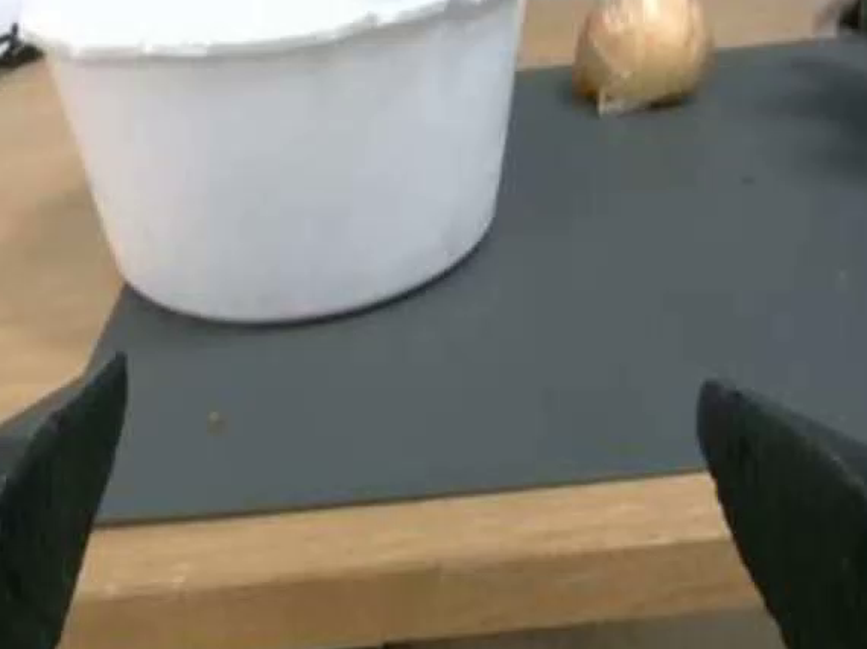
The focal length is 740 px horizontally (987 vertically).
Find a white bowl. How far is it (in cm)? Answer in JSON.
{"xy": [289, 101], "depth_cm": 24.4}
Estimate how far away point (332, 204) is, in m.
0.267
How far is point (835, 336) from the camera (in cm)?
25.3
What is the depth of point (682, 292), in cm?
28.6
